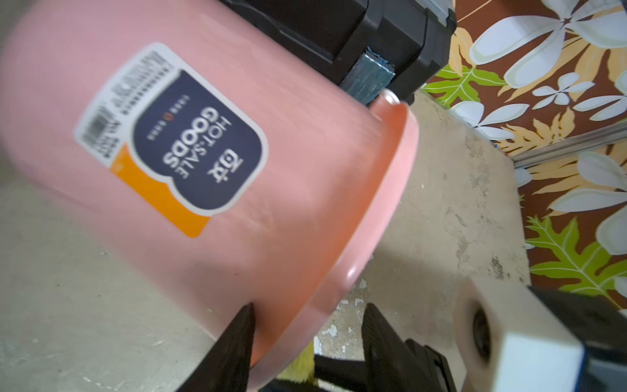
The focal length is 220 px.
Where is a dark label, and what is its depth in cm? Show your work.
Location: (199, 149)
Edge pixels: (107, 82), (240, 196)
Size in the image = √((240 − 107)² + (196 − 82)²) = 175 px
True size ≈ 6.9 cm
Depth = focal length × true size ÷ size in the image = 220 × 6.9 ÷ 175 = 8.7 cm
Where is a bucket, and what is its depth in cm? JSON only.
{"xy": [305, 203], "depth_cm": 8.9}
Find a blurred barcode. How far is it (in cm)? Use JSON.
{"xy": [98, 132], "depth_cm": 8.9}
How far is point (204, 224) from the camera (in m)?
0.089
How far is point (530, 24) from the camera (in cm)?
40.6
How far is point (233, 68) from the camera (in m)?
0.100
